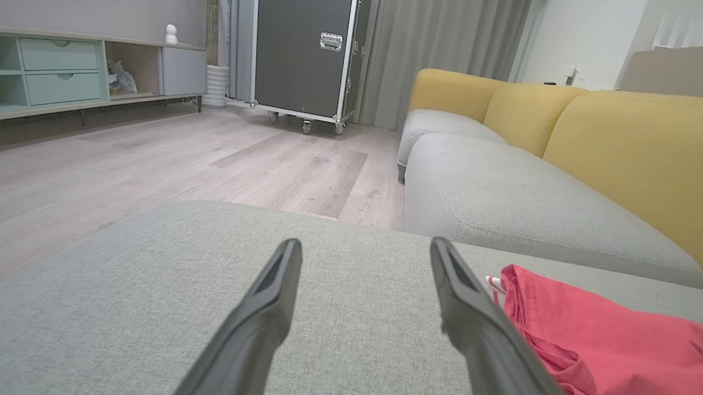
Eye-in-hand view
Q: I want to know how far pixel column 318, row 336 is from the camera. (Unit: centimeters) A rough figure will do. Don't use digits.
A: twenty-four centimetres
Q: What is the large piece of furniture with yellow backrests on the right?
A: A sofa
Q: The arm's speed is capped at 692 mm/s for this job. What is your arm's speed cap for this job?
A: 692 mm/s
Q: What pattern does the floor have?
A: Wood-grain planks
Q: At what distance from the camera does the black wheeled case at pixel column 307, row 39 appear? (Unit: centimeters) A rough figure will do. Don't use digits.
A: two hundred forty-six centimetres
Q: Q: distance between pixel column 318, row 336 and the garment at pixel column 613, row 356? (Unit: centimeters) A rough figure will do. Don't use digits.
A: twenty-one centimetres
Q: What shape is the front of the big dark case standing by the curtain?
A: Rectangular
